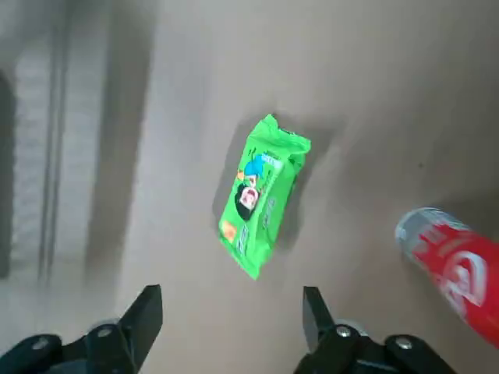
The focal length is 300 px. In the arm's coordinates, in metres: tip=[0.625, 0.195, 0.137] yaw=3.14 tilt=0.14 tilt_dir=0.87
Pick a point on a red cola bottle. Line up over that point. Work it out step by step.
Red cola bottle: at (452, 269)
Going straight down, the gripper lands at: (249, 232)
Error right in the image ≈ 0.139 m
Error up in the image ≈ -0.012 m
Image right, in the arm's axes = (cos(yaw), sin(yaw)) = (cos(3.14), sin(3.14)) = (-1.000, 0.002)
Image up, in the arm's axes = (-sin(yaw), cos(yaw)) = (-0.002, -1.000)
Move = error right · image right + error up · image up = 0.139 · (-1.000, 0.002) + (-0.012) · (-0.002, -1.000) = (-0.139, 0.012) m
Goal = tip + move = (0.625, 0.195) + (-0.139, 0.012) = (0.486, 0.207) m
Length of the move = √((-0.139)² + 0.012²) = 0.140 m
Lined up already (within 0.02 m)? 0.140 ≥ 0.02, so no
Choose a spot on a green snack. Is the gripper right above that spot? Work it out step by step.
Green snack: at (262, 195)
Going straight down, the gripper lands at: (249, 232)
Error right in the image ≈ 0.010 m
Error up in the image ≈ 0.030 m
Image right, in the arm's axes = (cos(yaw), sin(yaw)) = (cos(3.14), sin(3.14)) = (-1.000, 0.002)
Image up, in the arm's axes = (-sin(yaw), cos(yaw)) = (-0.002, -1.000)
Move = error right · image right + error up · image up = 0.010 · (-1.000, 0.002) + 0.030 · (-0.002, -1.000) = (-0.010, -0.030) m
Goal = tip + move = (0.625, 0.195) + (-0.010, -0.030) = (0.615, 0.165) m
Length of the move = √((-0.010)² + (-0.030)²) = 0.032 m
Lined up (within 0.02 m)? 0.032 ≥ 0.02, so no
